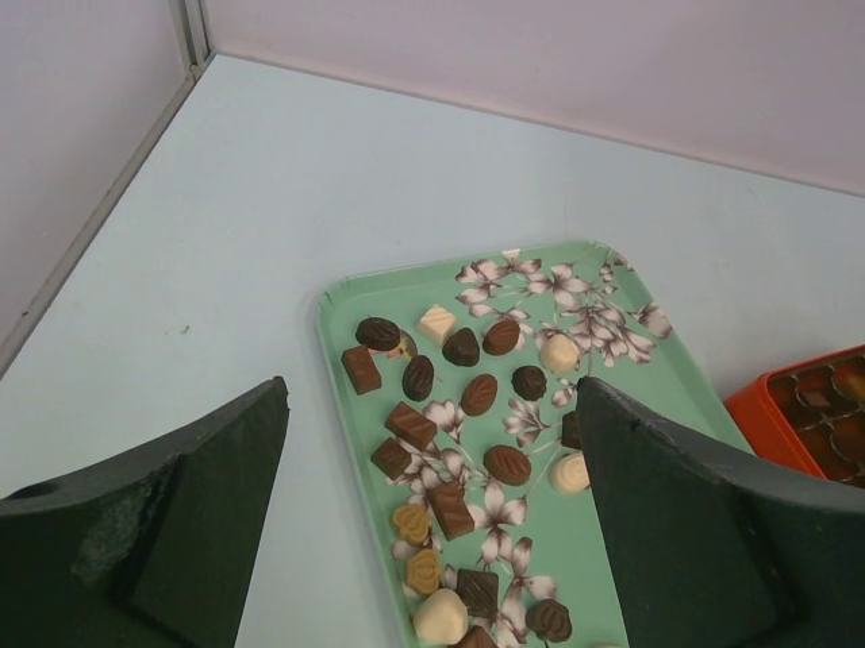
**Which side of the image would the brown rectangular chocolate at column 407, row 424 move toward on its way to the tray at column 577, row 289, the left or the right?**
right

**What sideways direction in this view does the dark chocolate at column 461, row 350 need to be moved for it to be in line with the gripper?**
left

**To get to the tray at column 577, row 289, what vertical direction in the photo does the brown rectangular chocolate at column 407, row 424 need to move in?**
up

